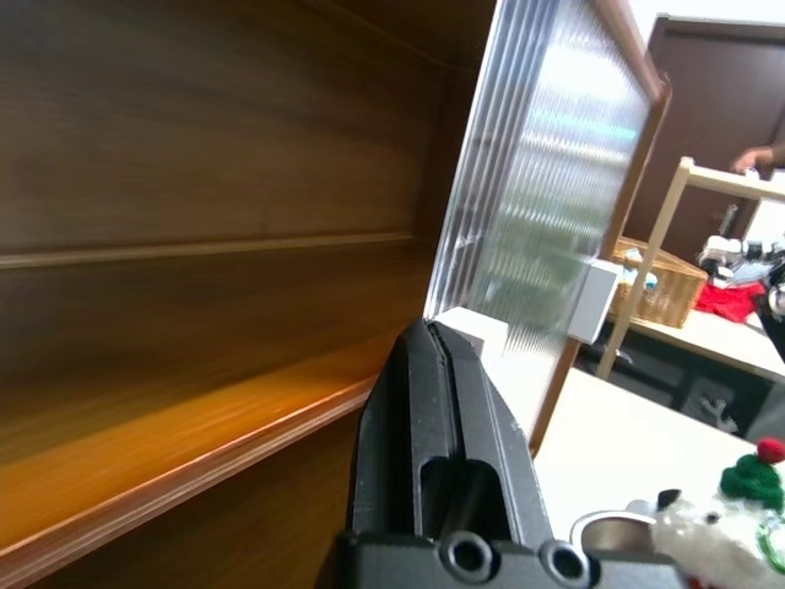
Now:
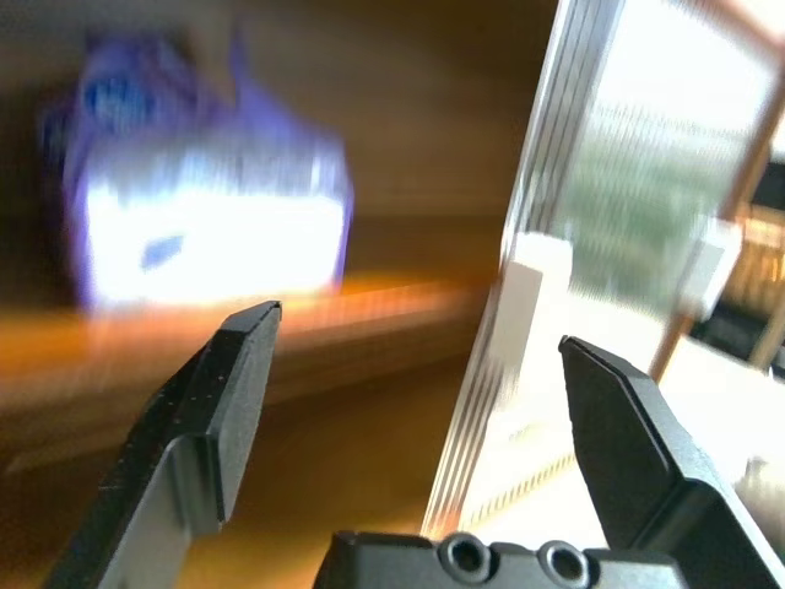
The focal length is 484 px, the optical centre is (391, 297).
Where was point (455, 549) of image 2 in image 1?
on the gripper
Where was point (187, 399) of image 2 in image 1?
on the gripper
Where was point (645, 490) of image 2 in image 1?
on the gripper
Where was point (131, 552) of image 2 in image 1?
on the gripper
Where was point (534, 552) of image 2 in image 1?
on the gripper
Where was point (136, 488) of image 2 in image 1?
on the gripper
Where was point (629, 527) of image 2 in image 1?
on the gripper
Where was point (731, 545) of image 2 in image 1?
on the gripper
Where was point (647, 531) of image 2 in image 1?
on the gripper
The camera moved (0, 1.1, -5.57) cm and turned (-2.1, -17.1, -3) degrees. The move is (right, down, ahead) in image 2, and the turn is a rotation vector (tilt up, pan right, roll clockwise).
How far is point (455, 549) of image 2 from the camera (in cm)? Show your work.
Match in image 1: it moves with the camera, so can't triangulate
Depth by eye ≈ 6.5 cm
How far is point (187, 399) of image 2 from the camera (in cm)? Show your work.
Match in image 1: it moves with the camera, so can't triangulate
Depth by eye ≈ 7.6 cm
